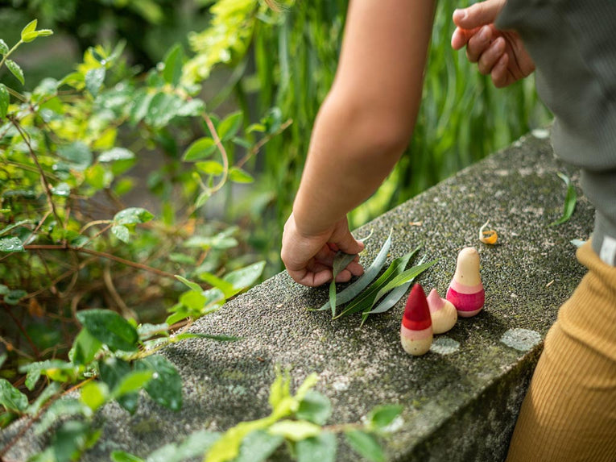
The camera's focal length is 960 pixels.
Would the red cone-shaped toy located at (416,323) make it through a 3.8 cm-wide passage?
yes

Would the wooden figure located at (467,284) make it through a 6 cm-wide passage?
yes

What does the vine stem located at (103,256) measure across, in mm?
Somewhere near 4 mm.

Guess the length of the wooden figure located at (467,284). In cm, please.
Best guess, 6.3 cm.

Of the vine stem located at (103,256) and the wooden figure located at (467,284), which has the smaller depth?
The wooden figure is the nearer one.

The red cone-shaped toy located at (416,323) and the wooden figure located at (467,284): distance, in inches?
2.9 in or so.

